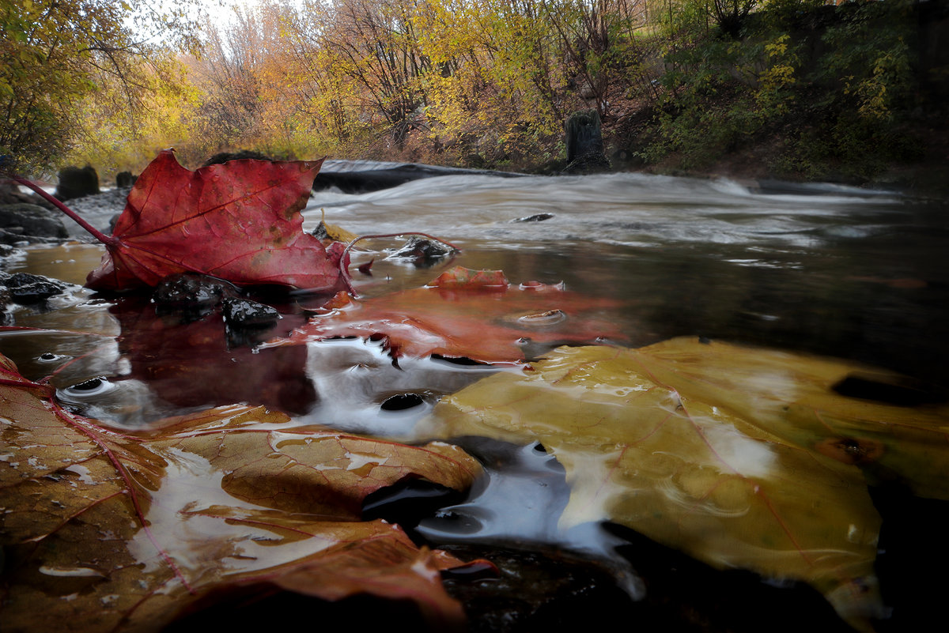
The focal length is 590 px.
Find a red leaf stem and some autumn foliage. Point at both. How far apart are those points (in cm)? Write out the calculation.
Red leaf stem: at (68, 212), depth ≈ 27.8 cm
Autumn foliage: at (217, 227), depth ≈ 30.1 cm
Difference in the image plane ≈ 6.0 cm
Depth difference = 30.1 - 27.8 = 2.3 cm
Distance = sqrt(difference in the image plane^2 + depth difference^2) = sqrt(6.0^2 + 2.3^2) = 6.4 cm
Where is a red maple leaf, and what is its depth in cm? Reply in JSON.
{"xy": [464, 318], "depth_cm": 29.3}
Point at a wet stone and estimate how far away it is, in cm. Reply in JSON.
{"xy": [189, 292], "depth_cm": 31.9}
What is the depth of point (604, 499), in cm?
15.7
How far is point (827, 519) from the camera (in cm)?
14.6
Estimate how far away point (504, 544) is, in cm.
15.1
